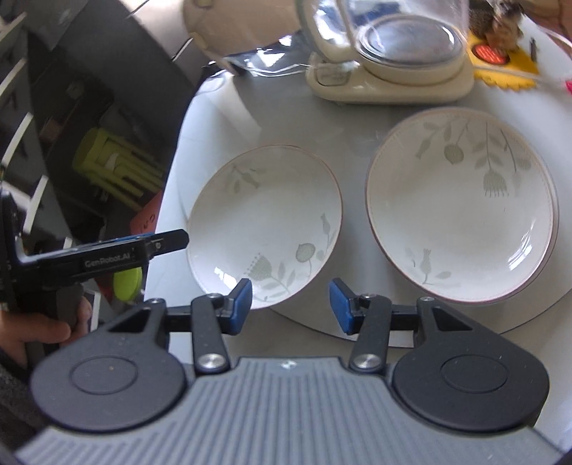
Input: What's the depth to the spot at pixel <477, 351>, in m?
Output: 0.047 meters
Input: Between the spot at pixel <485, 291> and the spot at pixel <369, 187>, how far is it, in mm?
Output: 126 millimeters
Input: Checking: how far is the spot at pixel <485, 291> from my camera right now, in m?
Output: 0.148 meters
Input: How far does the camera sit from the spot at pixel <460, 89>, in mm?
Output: 236 millimeters
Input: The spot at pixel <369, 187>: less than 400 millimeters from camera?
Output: Yep
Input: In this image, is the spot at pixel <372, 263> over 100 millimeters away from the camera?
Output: Yep
